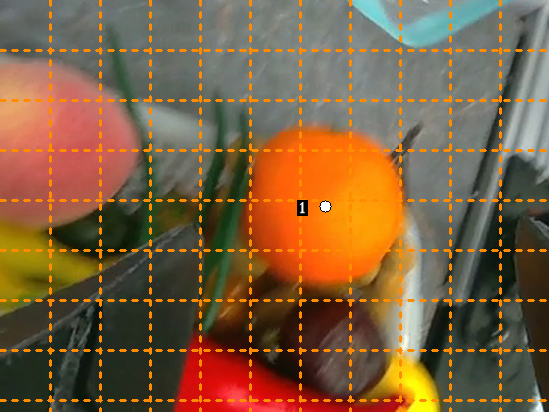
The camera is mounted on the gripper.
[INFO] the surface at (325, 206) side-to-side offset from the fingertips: left 1.4 cm
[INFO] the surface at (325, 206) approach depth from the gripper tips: 6.8 cm
